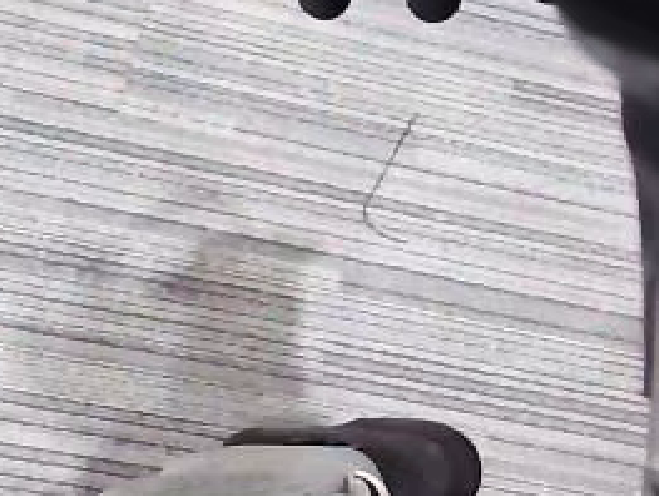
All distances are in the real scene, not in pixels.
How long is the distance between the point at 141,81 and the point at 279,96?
10.5cm

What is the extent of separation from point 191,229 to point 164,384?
11.1cm

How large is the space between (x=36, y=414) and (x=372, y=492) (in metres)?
0.277

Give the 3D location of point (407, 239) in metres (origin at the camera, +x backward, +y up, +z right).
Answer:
(-0.580, 0.008, 0.061)

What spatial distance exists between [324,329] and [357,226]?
0.265 feet

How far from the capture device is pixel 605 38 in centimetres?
6.7

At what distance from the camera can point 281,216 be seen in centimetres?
57.9

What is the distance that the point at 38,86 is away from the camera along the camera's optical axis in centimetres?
58.5

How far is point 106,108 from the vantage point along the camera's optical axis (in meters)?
0.586

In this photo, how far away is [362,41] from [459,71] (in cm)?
8.4

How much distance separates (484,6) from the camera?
616 millimetres

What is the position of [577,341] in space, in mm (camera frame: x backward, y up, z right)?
(-569, -71, 189)

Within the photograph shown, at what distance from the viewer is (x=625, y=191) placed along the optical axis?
1.944 feet

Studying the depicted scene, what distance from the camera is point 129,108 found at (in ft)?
1.926

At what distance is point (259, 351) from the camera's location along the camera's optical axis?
56.2 cm

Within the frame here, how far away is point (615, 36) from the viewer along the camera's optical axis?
0.214ft

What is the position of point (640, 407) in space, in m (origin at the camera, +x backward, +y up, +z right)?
(-0.560, -0.118, 0.233)

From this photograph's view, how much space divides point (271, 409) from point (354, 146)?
205 millimetres
